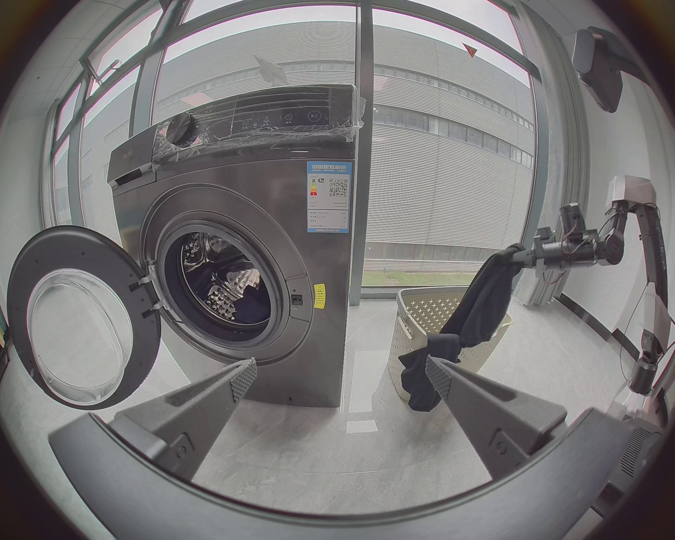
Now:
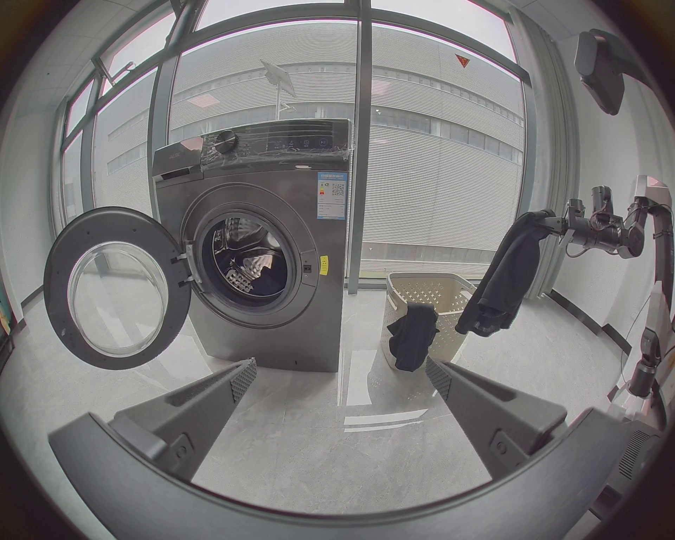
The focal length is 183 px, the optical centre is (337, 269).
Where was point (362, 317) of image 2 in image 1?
[366, 335]
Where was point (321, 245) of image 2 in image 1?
[315, 269]
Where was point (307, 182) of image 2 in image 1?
[291, 178]
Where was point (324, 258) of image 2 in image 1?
[319, 288]
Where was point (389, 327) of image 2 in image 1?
[402, 358]
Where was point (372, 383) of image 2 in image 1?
[380, 417]
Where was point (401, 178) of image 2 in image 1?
[408, 175]
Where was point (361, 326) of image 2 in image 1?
[366, 345]
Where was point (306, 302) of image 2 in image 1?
[298, 339]
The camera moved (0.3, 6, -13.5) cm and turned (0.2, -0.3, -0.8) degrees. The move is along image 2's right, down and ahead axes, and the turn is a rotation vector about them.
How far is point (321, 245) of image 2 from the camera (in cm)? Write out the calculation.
Same point in image 1: (315, 269)
Lens distortion: small
Without the rotation = (315, 269) rotated by (-0.2, 0.3, 0.8) degrees = (316, 269)
Parallax in y = 269 − 245 = 24 px
Pixels from centre = 269 − 269 = 0 px
Depth = (focal length × move down − pixels from centre × move ahead) ÷ parallax = (183 × 6 − 0 × (-13.5)) ÷ 24 = (1098 − 0) ÷ 24 = 1098 ÷ 24 = 45.8 cm
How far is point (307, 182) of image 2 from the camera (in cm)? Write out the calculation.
Same point in image 1: (291, 178)
Lens distortion: too large to triangulate
Depth by eye ≈ 38.6 cm
